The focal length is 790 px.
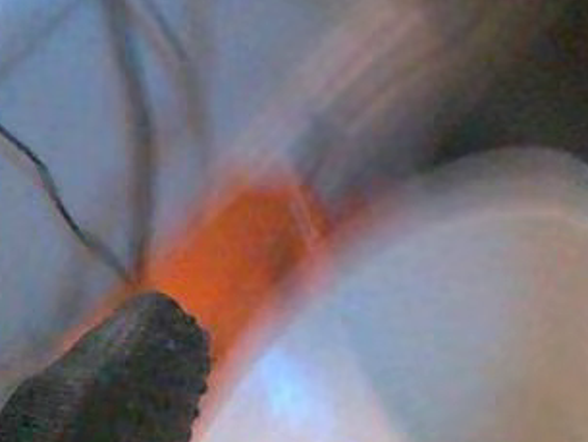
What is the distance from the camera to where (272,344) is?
0.266m

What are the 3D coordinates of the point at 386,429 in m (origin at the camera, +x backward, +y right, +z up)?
(-0.247, 0.030, -0.068)

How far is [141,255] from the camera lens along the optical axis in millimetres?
552

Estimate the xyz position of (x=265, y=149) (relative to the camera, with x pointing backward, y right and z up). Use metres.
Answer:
(-0.583, -0.020, 0.050)

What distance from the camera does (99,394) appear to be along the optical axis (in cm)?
7.4

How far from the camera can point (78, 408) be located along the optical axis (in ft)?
0.237

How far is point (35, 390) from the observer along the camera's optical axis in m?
0.077

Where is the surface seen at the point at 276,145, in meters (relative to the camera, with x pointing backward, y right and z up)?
(-0.585, -0.012, 0.053)

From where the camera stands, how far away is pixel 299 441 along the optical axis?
25.0cm

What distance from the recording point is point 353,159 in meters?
0.557

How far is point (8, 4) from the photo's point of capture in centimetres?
50.3

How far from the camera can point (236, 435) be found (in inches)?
9.88
